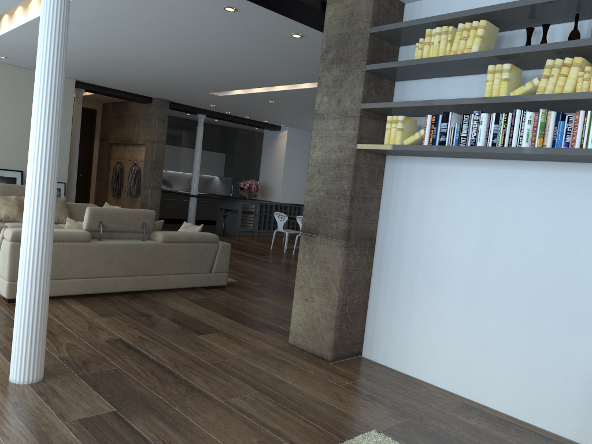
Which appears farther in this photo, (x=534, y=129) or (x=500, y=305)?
(x=500, y=305)

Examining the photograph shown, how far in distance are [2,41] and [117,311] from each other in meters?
4.84

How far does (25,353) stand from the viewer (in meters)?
3.14

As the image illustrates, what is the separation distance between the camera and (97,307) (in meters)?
5.04

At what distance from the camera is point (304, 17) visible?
454 centimetres

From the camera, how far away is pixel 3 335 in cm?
397

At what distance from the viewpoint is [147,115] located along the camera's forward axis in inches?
453

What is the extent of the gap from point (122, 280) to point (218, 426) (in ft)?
10.2

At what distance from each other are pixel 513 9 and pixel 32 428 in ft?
12.1

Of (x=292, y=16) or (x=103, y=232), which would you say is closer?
(x=292, y=16)

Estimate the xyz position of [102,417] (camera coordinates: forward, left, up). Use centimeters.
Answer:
(285, 108, -109)

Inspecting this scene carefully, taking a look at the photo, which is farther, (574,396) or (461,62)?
(461,62)

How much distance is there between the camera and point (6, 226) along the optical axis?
24.4 feet

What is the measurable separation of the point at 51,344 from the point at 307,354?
2.01 metres

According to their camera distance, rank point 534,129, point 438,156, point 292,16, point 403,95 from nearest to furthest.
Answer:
point 534,129
point 438,156
point 403,95
point 292,16

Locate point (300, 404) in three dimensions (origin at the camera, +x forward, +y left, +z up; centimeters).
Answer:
(331, -3, -118)

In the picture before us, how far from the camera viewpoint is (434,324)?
3947 mm

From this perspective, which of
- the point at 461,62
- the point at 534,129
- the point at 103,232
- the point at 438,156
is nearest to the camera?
the point at 534,129

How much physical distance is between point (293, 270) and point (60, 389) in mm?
5648

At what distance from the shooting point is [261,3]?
170 inches

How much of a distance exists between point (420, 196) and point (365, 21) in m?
1.45

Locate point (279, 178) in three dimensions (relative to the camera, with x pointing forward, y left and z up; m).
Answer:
(14.04, 0.45, 1.19)

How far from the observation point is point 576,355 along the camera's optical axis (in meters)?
3.22
